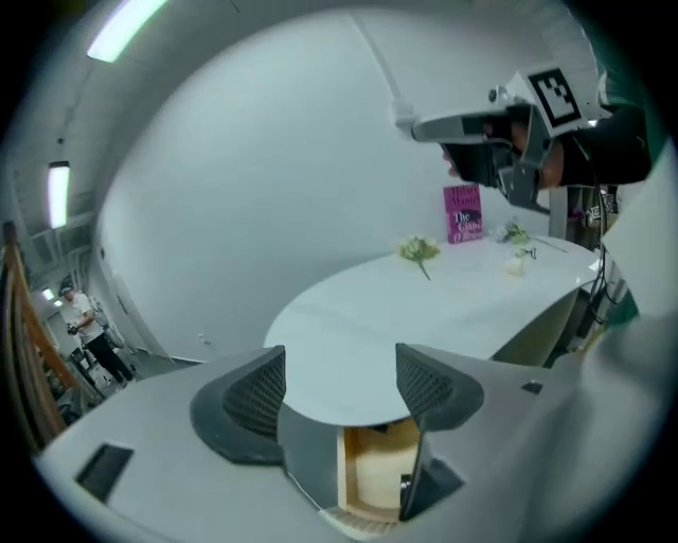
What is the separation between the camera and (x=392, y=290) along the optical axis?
43.6 cm

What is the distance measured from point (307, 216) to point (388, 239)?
0.36 meters

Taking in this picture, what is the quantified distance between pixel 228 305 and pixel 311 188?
0.87 metres

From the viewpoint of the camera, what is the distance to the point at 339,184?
0.60 meters

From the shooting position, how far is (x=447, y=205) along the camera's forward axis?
544 mm

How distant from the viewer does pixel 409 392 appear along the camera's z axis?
0.07m

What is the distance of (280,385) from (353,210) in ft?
2.14

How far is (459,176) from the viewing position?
167mm

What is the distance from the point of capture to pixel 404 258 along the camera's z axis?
0.61m

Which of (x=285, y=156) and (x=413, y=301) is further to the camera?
(x=285, y=156)

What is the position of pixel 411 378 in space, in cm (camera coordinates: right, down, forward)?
(3.8, 5.7, 7.0)

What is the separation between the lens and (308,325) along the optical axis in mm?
395

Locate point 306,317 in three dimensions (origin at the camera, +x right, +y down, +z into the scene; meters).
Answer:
(-0.091, 0.133, 0.428)

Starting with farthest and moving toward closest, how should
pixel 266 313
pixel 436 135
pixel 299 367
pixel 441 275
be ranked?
pixel 266 313, pixel 441 275, pixel 299 367, pixel 436 135

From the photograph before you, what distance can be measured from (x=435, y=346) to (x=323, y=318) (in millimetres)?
267

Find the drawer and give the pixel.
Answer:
[371, 478]

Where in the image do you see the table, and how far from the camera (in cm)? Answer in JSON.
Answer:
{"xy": [403, 309], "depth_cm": 35.0}

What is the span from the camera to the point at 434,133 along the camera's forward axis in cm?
12.4

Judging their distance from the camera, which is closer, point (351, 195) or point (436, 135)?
point (436, 135)
